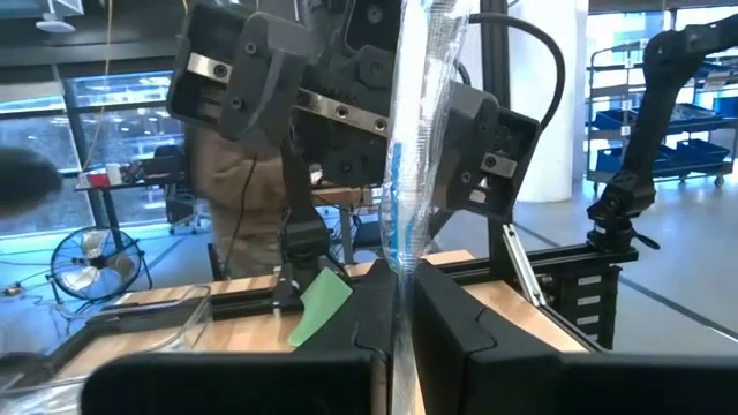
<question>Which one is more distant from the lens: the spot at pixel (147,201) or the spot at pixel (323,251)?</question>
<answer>Probably the spot at pixel (147,201).</answer>
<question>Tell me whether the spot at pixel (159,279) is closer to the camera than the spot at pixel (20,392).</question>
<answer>no</answer>
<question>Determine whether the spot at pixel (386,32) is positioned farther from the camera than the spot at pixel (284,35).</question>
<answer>yes</answer>
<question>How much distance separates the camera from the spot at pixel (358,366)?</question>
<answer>That's 3.4 cm.</answer>
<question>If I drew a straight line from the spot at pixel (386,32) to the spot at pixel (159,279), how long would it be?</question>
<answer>About 328.3 cm apart.</answer>
